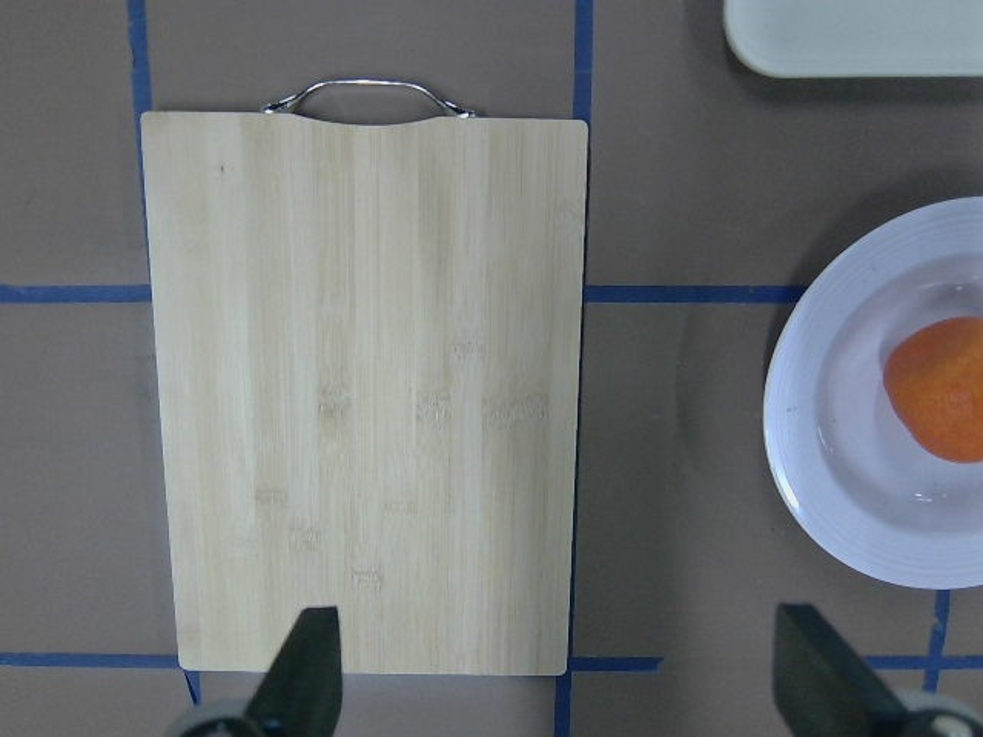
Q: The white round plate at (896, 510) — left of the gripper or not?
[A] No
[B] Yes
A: [A] No
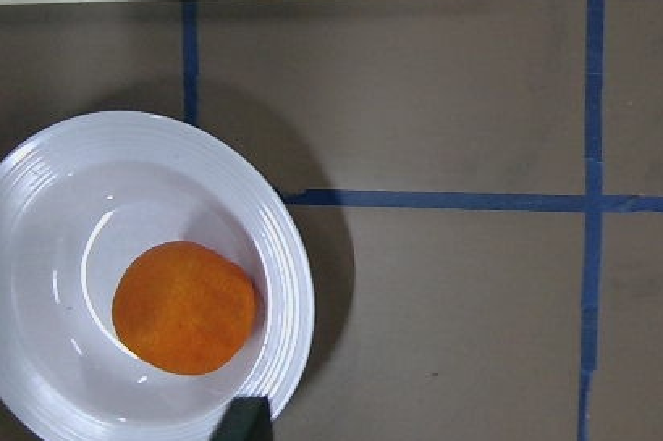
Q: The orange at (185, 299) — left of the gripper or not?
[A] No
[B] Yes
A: [B] Yes
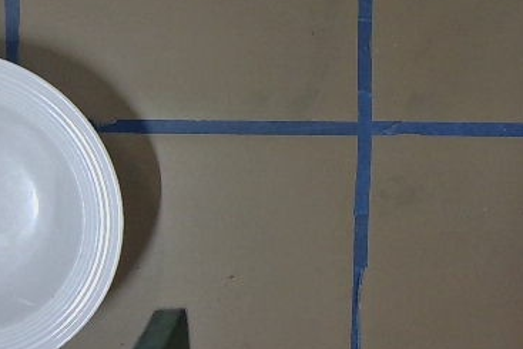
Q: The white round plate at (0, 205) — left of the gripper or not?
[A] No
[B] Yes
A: [B] Yes
